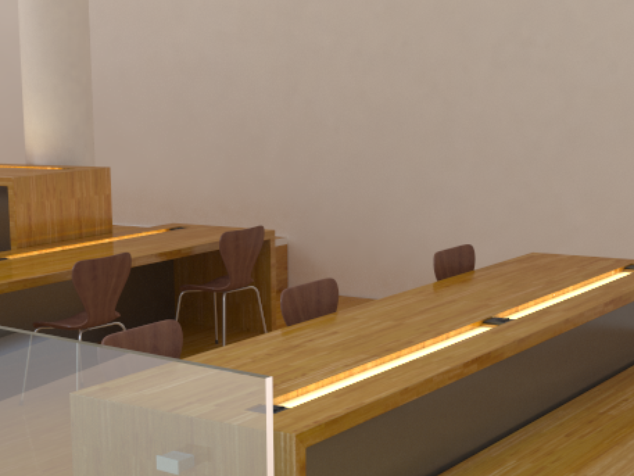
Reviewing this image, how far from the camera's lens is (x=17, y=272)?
5.62 metres

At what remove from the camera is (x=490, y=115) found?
25.1 feet

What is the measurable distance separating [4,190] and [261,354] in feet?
13.3

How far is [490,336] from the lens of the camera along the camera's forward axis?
13.6 feet

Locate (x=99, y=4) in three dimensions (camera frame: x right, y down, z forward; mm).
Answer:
(-1645, -1760, 9270)

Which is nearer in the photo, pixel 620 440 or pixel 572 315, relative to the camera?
pixel 620 440

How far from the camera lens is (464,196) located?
781 cm

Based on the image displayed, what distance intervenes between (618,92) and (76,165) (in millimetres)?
3180

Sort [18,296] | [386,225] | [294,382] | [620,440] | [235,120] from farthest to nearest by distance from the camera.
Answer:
[235,120] → [386,225] → [18,296] → [620,440] → [294,382]

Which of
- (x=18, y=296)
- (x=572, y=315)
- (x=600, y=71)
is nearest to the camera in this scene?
(x=572, y=315)

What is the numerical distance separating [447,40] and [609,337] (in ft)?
10.9

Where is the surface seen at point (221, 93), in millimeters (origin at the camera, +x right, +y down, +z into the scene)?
(-681, -1020, 8742)

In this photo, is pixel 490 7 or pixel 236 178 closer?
pixel 490 7

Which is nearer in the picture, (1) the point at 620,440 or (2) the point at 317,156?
(1) the point at 620,440

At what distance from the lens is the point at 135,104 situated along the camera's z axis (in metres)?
9.19

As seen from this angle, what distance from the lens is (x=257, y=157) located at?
28.3ft

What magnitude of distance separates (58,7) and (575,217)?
3290 millimetres

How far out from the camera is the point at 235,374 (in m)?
2.96

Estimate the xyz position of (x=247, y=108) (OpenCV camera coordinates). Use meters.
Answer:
(-0.49, -0.90, 8.63)

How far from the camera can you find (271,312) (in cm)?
712

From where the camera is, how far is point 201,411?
3044 mm

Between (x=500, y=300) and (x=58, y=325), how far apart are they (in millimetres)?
1956

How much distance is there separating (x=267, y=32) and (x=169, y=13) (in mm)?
870
